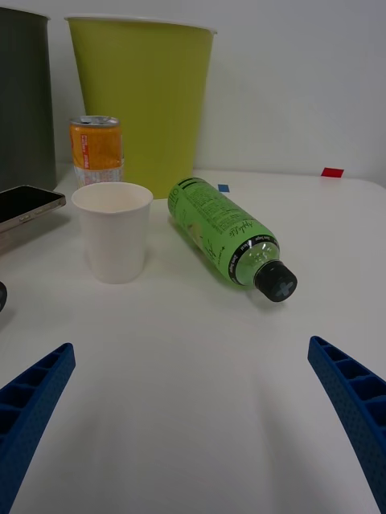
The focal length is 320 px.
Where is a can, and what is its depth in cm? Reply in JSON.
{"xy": [96, 148], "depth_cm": 31.2}
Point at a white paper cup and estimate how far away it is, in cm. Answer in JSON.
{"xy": [114, 226], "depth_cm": 26.6}
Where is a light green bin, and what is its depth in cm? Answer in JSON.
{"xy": [157, 84], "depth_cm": 40.1}
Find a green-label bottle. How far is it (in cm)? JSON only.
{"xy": [239, 246], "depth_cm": 28.3}
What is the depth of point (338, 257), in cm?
38.4
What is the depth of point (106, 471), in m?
0.17
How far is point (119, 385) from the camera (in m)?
0.22
